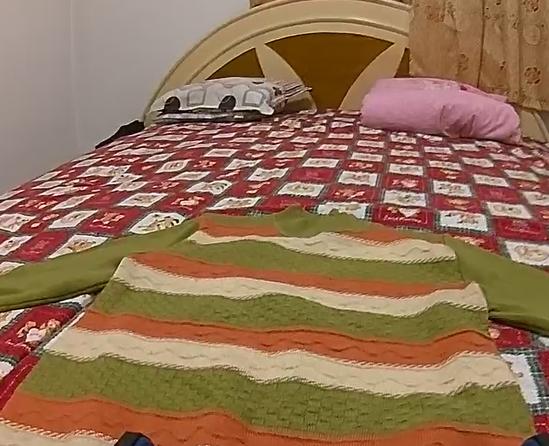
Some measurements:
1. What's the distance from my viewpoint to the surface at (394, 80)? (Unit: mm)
1694 millimetres.
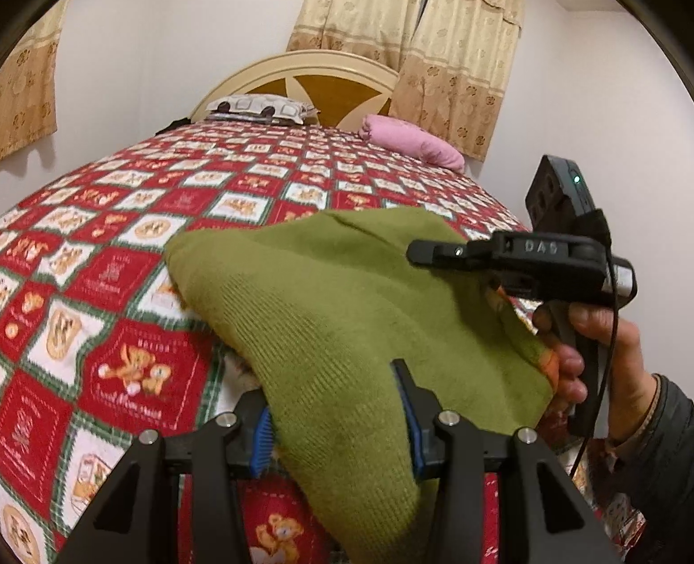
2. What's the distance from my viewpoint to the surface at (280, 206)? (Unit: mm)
399 millimetres.
